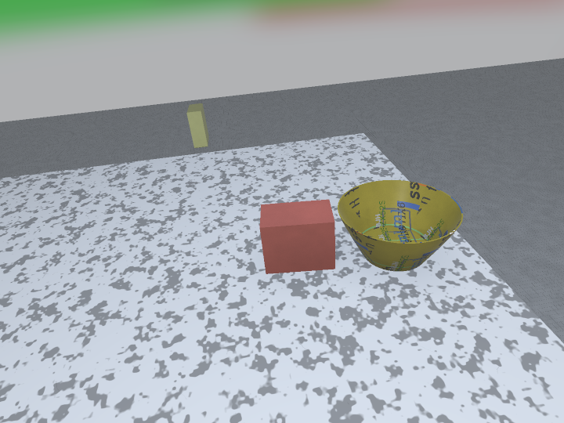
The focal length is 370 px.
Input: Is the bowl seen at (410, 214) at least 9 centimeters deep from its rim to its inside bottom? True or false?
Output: false
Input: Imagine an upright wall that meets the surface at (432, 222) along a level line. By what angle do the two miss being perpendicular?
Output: around 64°
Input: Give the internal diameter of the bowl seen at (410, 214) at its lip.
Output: around 11 centimeters
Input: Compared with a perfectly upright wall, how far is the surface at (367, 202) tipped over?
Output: around 25°
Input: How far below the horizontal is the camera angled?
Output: around 32°
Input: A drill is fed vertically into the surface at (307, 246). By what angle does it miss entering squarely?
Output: around 90°
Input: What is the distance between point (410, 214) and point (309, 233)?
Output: around 12 centimeters
